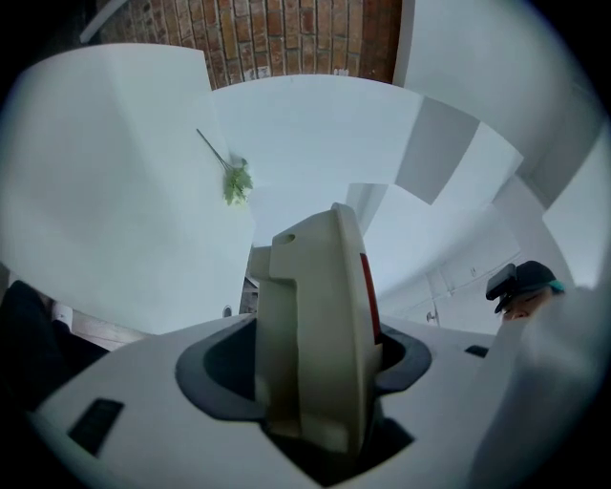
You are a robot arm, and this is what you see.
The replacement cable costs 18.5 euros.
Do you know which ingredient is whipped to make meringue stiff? Egg whites
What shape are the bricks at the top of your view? The bricks are rectangular.
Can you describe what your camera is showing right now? A fisheye view shows a pale piece with a coloured stripe in the foreground, a leafy green sprig against a white surface, brickwork at the top, and a person in a dark cap at the right.
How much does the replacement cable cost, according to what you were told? The replacement cable costs 18.5 euros.
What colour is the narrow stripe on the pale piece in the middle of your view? The stripe is red.
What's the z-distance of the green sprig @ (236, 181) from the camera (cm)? About 44.4cm
